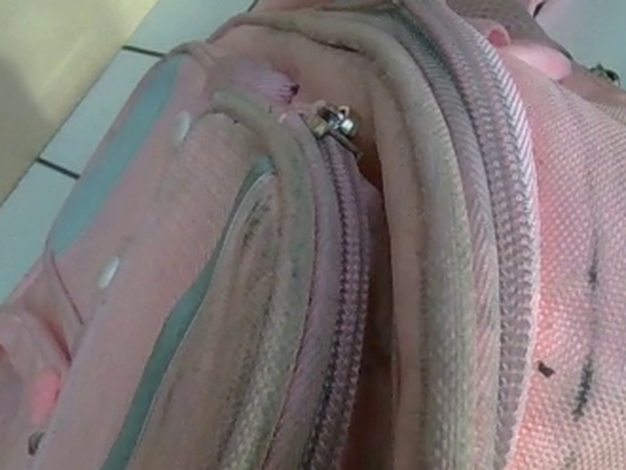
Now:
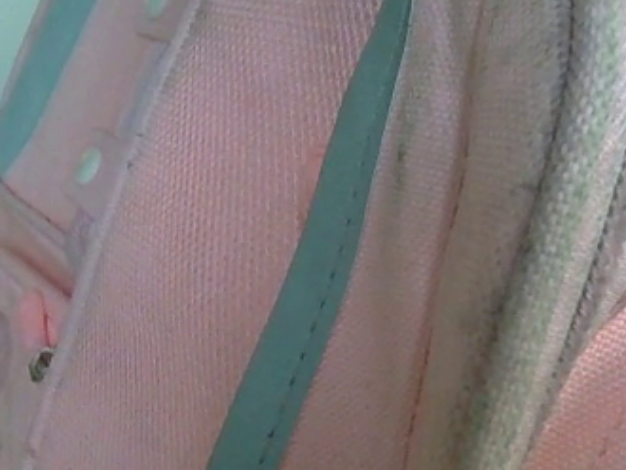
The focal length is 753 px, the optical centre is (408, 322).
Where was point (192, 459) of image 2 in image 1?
out of view
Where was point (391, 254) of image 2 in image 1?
out of view
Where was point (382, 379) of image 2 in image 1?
out of view
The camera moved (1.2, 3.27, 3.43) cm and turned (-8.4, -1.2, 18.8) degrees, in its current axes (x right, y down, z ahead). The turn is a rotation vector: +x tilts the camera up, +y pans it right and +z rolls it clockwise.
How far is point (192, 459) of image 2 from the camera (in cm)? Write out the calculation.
Same point in image 1: out of view, so can't triangulate
Depth ≈ 13.2 cm
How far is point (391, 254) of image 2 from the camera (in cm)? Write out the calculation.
Same point in image 1: out of view, so can't triangulate
Depth ≈ 9.8 cm
